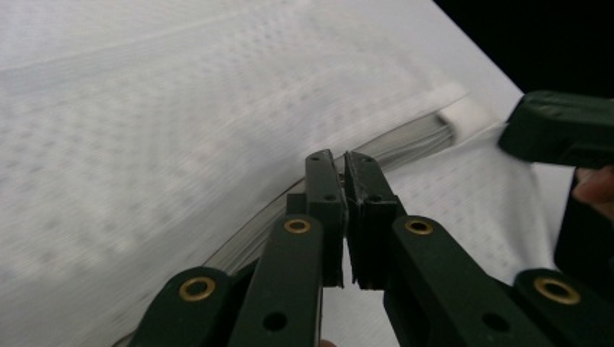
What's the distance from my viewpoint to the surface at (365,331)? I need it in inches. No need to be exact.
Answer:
Relative to the camera, the surface at (365,331) sits at a depth of 5 inches.
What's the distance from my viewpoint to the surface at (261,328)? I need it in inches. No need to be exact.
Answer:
Relative to the camera, the surface at (261,328) sits at a depth of 2 inches.
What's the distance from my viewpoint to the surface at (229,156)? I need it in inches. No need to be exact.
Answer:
Relative to the camera, the surface at (229,156) sits at a depth of 6 inches.
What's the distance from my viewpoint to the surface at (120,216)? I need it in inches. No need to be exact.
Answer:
Relative to the camera, the surface at (120,216) sits at a depth of 5 inches.
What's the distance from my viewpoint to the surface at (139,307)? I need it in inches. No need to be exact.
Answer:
Relative to the camera, the surface at (139,307) sits at a depth of 4 inches.
